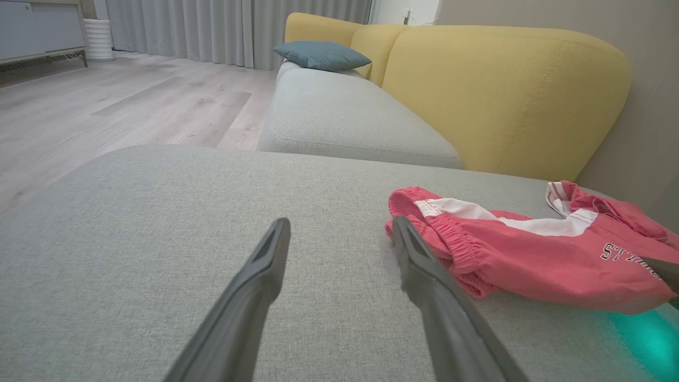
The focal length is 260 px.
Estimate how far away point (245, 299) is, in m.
0.07
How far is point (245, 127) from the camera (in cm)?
154.0
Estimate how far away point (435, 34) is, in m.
1.08
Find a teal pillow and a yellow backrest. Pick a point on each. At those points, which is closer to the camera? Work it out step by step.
Teal pillow: pixel (329, 56), depth: about 157.8 cm
Yellow backrest: pixel (517, 89), depth: about 61.9 cm
Depths: 61.9 < 157.8
Closer to the camera: yellow backrest
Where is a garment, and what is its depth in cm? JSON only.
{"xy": [566, 260], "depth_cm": 22.8}
